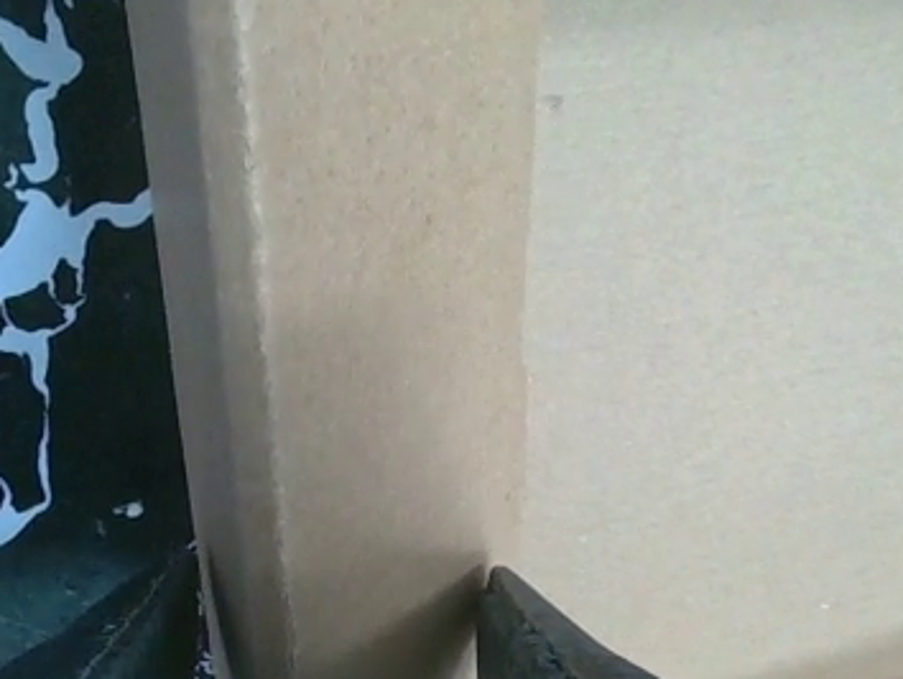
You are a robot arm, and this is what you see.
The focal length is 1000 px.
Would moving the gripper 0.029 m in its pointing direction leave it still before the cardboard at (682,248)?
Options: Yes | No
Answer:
Yes
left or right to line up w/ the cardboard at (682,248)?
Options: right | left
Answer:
right
